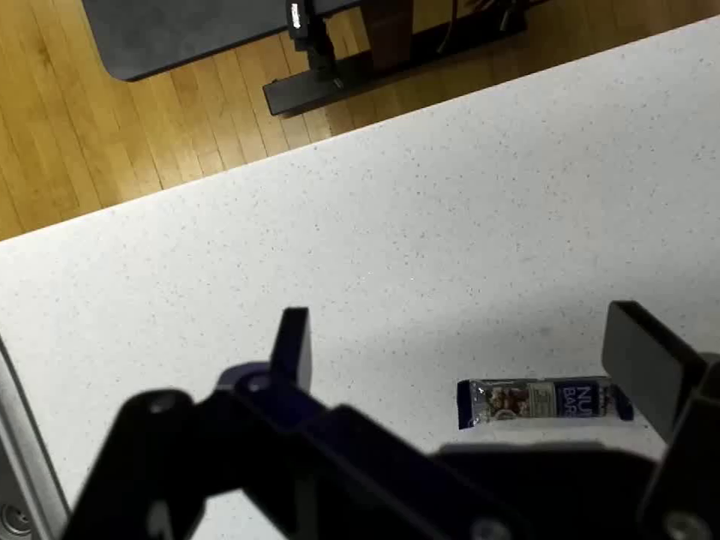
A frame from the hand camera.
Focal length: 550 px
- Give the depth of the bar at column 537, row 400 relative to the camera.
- 51.5 cm.
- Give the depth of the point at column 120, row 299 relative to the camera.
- 55.4 cm.
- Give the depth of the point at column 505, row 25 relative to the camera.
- 113.8 cm.
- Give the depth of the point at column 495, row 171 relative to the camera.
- 50.1 cm.
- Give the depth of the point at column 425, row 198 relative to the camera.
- 51.1 cm.
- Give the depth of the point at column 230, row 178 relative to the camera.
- 52.3 cm.
